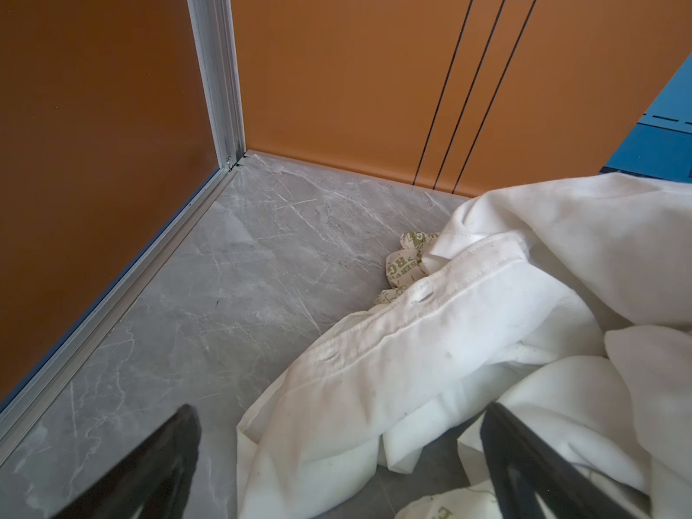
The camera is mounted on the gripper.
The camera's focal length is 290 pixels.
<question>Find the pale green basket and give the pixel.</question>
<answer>Not in this picture.</answer>
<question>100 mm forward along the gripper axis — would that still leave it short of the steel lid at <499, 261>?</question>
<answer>Not in the image.</answer>
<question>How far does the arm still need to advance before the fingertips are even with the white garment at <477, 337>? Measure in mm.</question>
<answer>75 mm.</answer>
